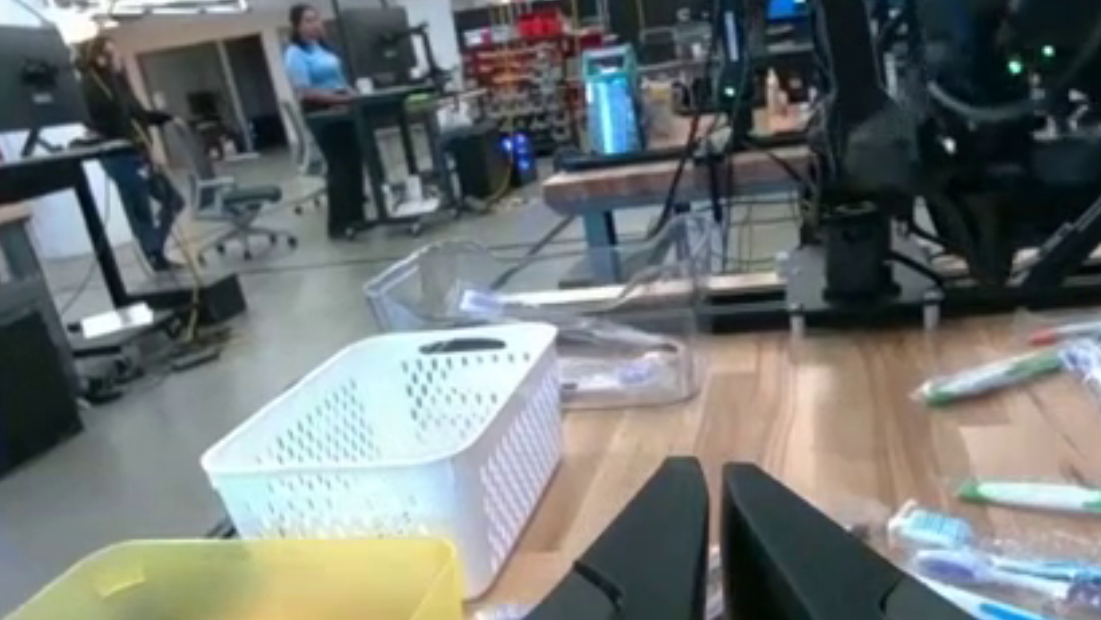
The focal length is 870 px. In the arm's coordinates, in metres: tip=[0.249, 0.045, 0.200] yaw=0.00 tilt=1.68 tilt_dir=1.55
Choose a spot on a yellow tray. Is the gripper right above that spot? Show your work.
Yellow tray: pixel (162, 607)
Spot straight below the gripper: below the picture
Offset right in the picture ≈ -0.261 m
Offset up in the picture ≈ 0.276 m
Picture right, in the arm's axes = (cos(yaw), sin(yaw)) = (cos(0.00), sin(0.00)) = (1.000, 0.000)
Picture up, in the arm's axes = (-sin(yaw), cos(yaw)) = (0.000, 1.000)
Move = offset right × picture right + offset up × picture up = -0.261 × (1.000, 0.000) + 0.276 × (0.000, 1.000) = (-0.261, 0.276) m
Goal = tip + move = (0.249, 0.045) + (-0.261, 0.276) = (-0.012, 0.321) m
Length of the move = √((-0.261)² + 0.276²) = 0.380 m
Lined up (within 0.02 m)? 0.380 ≥ 0.02, so no
